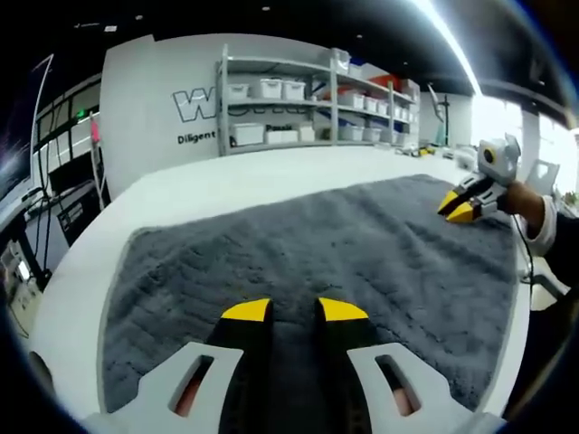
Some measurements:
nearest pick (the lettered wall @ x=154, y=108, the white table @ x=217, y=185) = The white table
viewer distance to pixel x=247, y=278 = 15.1 cm
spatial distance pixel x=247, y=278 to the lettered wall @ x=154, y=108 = 282.1 cm
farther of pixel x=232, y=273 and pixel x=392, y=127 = Pixel x=392, y=127
